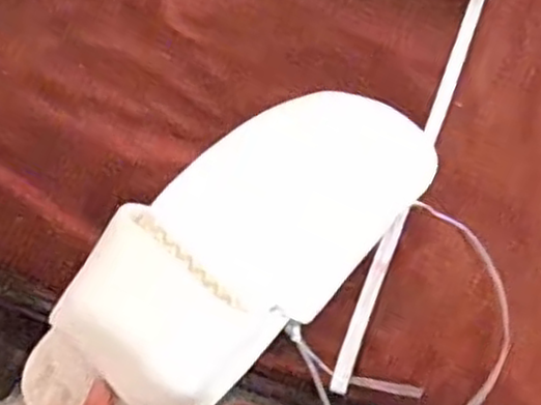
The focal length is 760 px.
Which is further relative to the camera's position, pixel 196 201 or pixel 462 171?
pixel 462 171

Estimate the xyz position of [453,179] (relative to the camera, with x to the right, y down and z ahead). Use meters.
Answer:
(0.109, -0.014, 0.453)

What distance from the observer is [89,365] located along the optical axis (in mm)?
402

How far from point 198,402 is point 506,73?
281 mm

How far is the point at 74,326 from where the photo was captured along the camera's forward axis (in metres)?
0.406

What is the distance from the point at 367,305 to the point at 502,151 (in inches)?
5.16

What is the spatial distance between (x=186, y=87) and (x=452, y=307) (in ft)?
0.743

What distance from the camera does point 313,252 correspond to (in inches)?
16.28

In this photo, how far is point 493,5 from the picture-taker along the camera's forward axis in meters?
0.508

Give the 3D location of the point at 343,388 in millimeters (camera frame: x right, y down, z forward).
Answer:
(39, 100, 406)

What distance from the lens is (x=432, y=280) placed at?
424mm

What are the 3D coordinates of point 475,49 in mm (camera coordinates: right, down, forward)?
(133, -99, 494)

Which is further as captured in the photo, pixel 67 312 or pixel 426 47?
pixel 426 47

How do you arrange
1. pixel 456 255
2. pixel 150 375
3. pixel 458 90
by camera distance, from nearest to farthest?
pixel 150 375, pixel 456 255, pixel 458 90

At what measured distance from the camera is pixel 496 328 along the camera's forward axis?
40.3cm

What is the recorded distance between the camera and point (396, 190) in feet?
1.373

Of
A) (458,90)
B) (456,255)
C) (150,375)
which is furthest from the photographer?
(458,90)

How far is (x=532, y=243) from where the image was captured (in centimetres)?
43.5

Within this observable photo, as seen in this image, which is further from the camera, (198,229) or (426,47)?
(426,47)

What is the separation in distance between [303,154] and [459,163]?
10.3cm

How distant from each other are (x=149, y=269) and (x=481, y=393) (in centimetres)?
18.3

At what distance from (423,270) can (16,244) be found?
1.669ft

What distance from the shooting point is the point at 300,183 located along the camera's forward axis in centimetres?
41.8
